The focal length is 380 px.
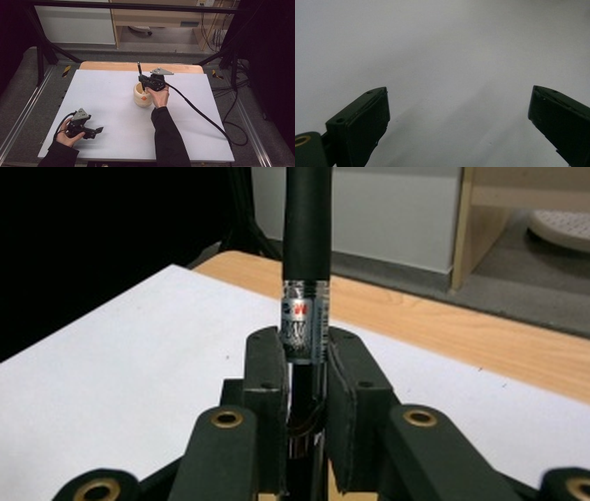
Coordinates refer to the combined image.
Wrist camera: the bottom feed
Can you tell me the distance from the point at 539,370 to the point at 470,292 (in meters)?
1.231

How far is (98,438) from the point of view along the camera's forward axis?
0.943 ft

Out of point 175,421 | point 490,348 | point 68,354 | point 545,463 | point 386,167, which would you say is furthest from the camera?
point 386,167

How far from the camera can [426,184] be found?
1316 mm

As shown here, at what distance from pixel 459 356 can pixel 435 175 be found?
1.135 meters

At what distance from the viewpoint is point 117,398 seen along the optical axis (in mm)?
321

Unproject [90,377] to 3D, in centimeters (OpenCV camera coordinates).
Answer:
(-19.8, 4.2, 34.9)

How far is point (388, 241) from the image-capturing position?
152.2 cm

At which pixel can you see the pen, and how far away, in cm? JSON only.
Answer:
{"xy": [307, 230], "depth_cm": 9.8}

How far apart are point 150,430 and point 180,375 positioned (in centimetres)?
6.0

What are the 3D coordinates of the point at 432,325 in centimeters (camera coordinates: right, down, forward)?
(13.1, -0.8, 37.6)

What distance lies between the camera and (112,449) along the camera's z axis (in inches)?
10.93

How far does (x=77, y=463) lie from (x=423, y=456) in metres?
0.288

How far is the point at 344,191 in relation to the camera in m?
1.509

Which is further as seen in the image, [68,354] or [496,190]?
[496,190]

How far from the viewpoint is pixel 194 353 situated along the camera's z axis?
0.357 metres

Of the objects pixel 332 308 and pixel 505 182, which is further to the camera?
pixel 505 182

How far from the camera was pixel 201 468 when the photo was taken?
58mm
